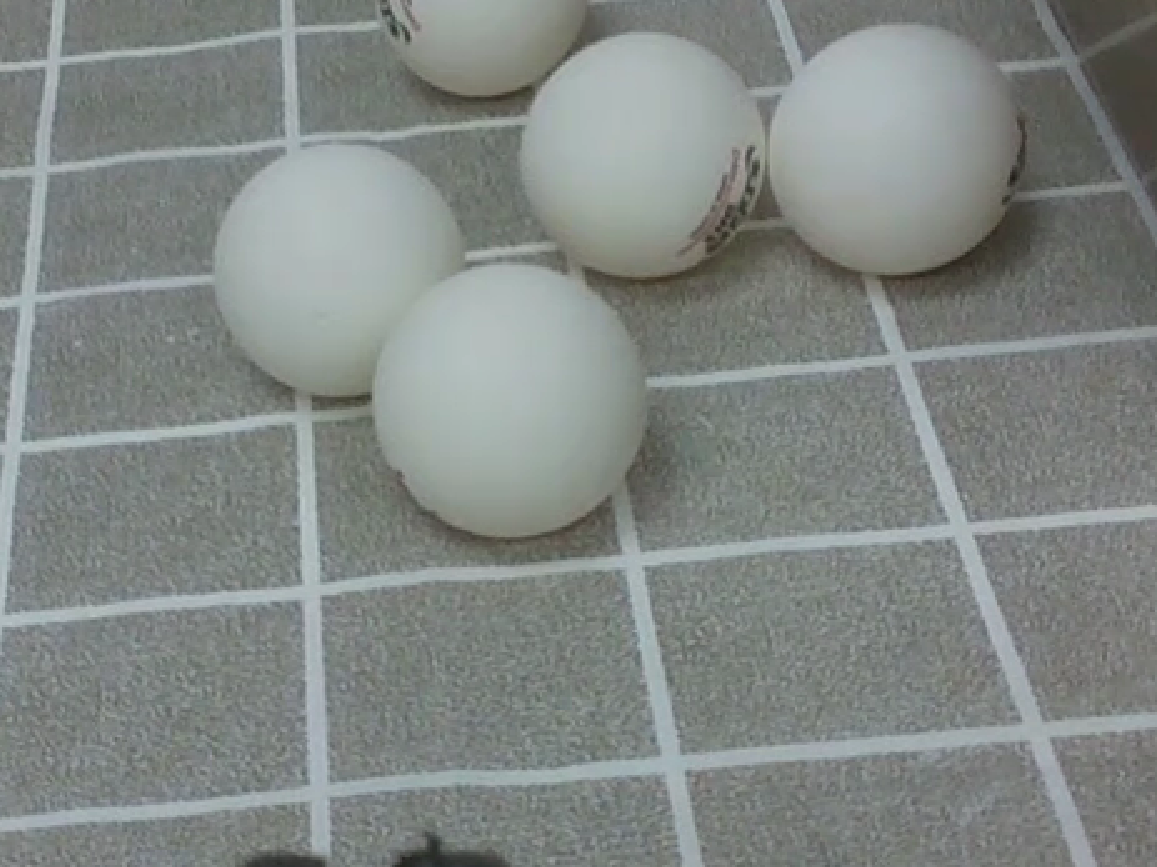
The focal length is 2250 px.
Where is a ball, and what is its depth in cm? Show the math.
Location: (640, 126)
Edge pixels: (556, 241), (729, 67)
Size in pixels = √((729 − 556)² + (241 − 67)²) = 245 px
Actual size ≈ 4.0 cm
Depth = focal length × actual size / size in pixels = 2250 × 4.0 / 245 = 36.7 cm
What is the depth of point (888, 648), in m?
0.312
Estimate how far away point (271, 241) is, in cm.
33.9
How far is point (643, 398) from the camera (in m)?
0.328
